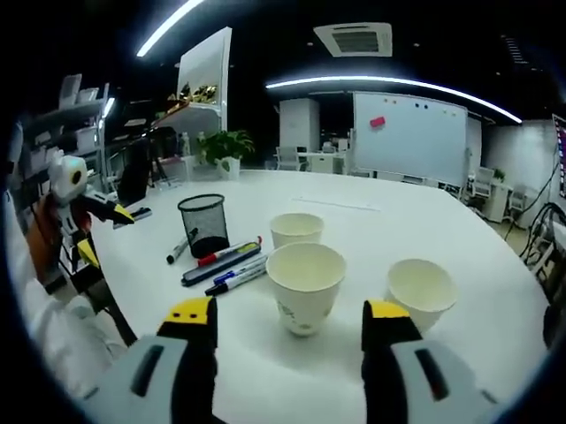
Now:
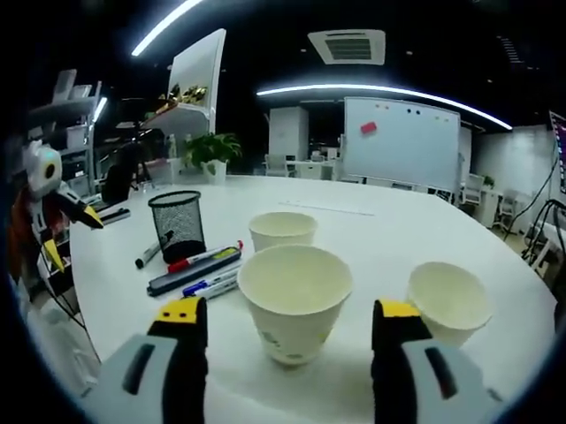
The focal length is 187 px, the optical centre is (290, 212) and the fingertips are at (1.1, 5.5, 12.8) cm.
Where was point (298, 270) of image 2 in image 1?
[308, 262]
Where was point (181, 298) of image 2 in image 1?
[211, 287]
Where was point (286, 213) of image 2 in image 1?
[299, 214]
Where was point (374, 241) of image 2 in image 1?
[377, 237]
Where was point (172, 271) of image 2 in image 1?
[202, 265]
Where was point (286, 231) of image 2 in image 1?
[298, 231]
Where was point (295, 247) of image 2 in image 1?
[306, 245]
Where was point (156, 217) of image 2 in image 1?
[185, 219]
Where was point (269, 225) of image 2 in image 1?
[285, 225]
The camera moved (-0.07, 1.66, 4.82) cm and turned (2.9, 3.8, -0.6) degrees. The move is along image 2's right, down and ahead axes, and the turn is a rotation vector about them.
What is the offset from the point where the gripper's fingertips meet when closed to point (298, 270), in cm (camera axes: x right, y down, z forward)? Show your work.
Match in image 1: (308, 262)
Lens distortion: small
Without the rotation = (308, 262) rotated by (-2.9, -3.8, 0.6) degrees = (295, 272)
Shift in x = 295 − 298 = -3 px, too small to triangulate
Depth by eye ≈ 14.4 cm
Right of the camera ≈ 0.6 cm
Down from the camera ≈ 4.7 cm
From the fingertips = (right, down, depth) − fingertips = (0.6, 4.7, 14.4) − (1.1, 5.5, 12.8) = (-0.5, -0.8, 1.6) cm
Between the fingers? no
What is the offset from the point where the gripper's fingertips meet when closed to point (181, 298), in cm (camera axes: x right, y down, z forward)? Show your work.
Match in image 1: (211, 287)
Lens distortion: too large to triangulate
Depth by eye ≈ 17.0 cm
Right of the camera ≈ -12.5 cm
Down from the camera ≈ 9.8 cm
From the fingertips = (right, down, depth) − fingertips = (-12.5, 9.8, 17.0) − (1.1, 5.5, 12.8) = (-13.6, 4.3, 4.2) cm
Between the fingers? no
